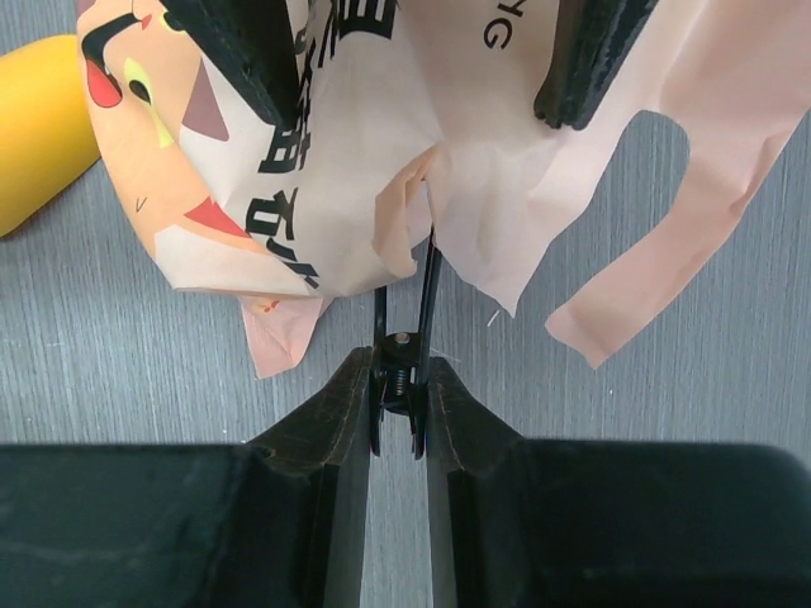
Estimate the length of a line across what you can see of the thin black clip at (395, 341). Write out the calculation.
Physical size: about 1.5 cm
Endpoints: (375, 340), (429, 345)
Size in the image = sqrt((429 - 375)^2 + (345 - 340)^2) = 54 px
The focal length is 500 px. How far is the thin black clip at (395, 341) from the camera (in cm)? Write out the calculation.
Distance = focal length * physical size / size in the image = 500 * 1.5 / 54 = 13.9 cm
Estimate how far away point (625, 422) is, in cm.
34.7
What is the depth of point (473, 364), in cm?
31.3
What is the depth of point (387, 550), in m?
0.318
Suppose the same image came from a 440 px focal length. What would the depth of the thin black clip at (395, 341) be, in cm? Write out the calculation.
Distance = focal length * physical size / size in the image = 440 * 1.5 / 54 = 12.2 cm
